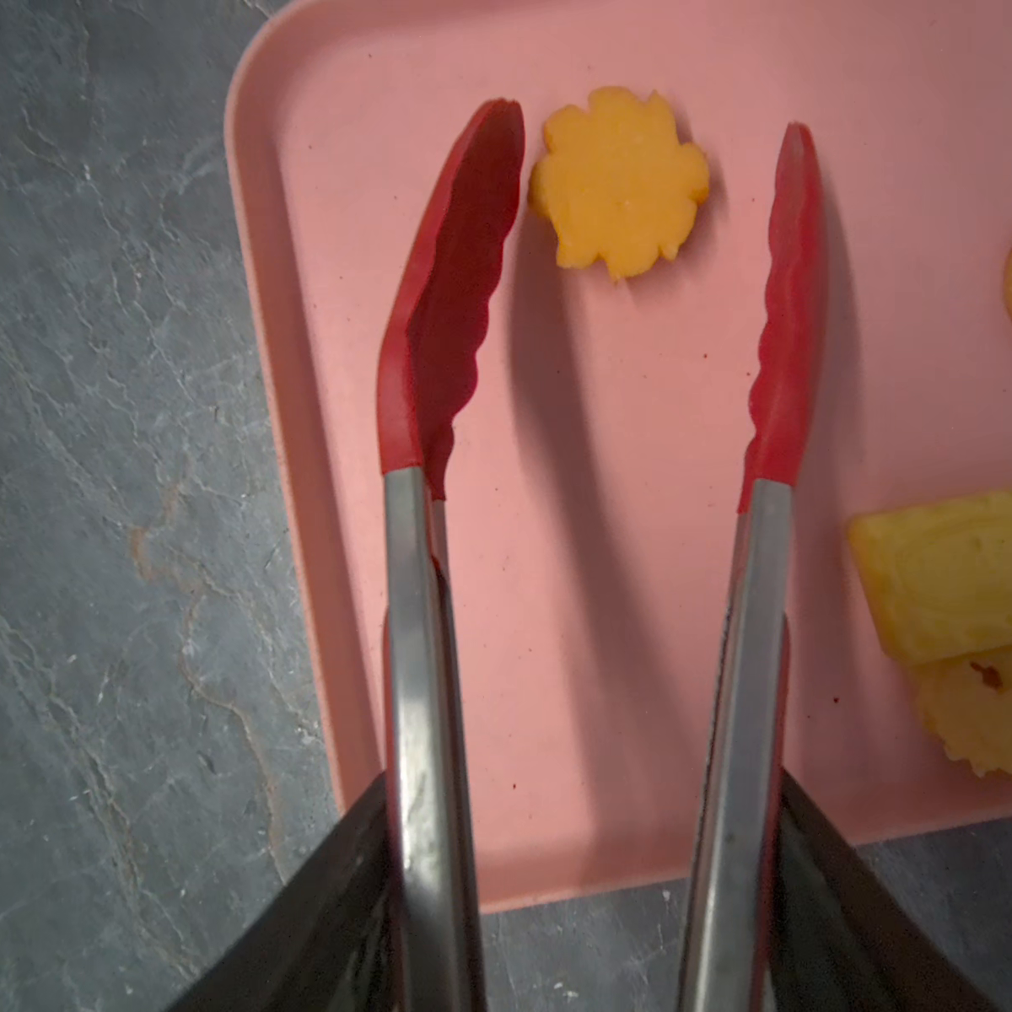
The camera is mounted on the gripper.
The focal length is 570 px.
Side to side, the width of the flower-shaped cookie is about 4.1 cm.
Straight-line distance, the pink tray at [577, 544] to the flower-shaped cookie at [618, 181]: 8.7 cm.
